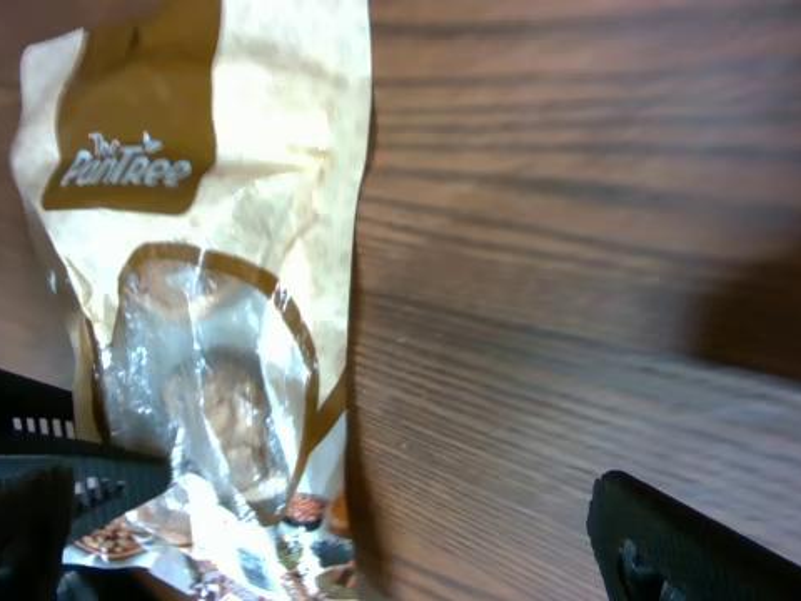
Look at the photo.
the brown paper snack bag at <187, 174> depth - 15.7 cm
